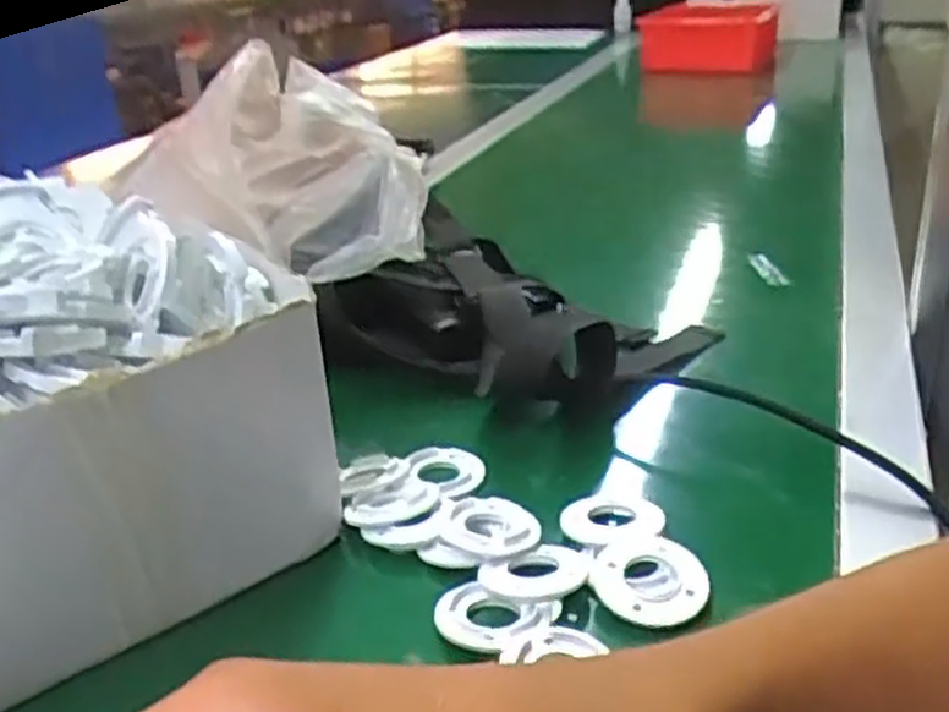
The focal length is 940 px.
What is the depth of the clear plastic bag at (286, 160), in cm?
52.5
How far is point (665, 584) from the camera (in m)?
0.365
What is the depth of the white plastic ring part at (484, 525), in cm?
40.4
